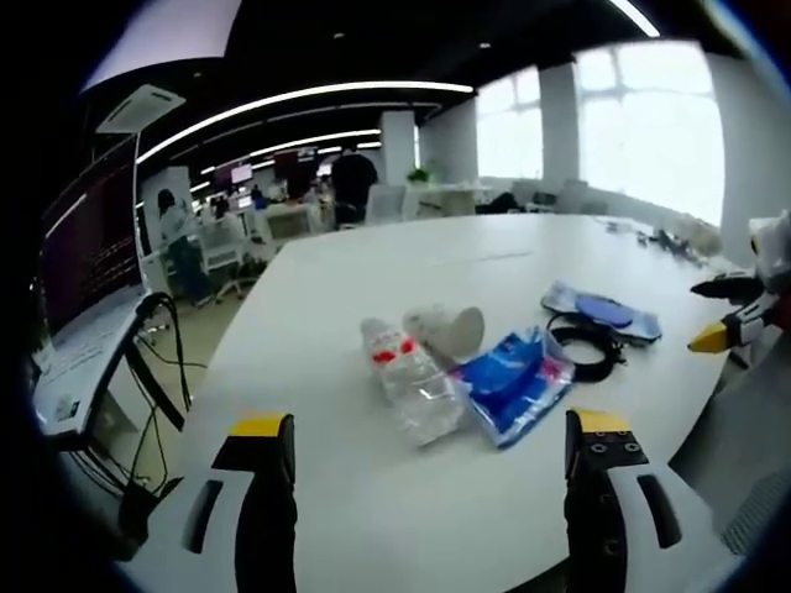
(1) If the bottle is the reference, is the pouch farther from the camera or closer? Return JSON.
Solution: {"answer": "farther"}
(2) Measured against the pouch, does the cup sit left or right in the frame? Return JSON.
Solution: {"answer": "left"}
(3) The bottle is fixed in place; which horizontal direction should the pouch be shifted to reach it? Return JSON.
Solution: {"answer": "left"}
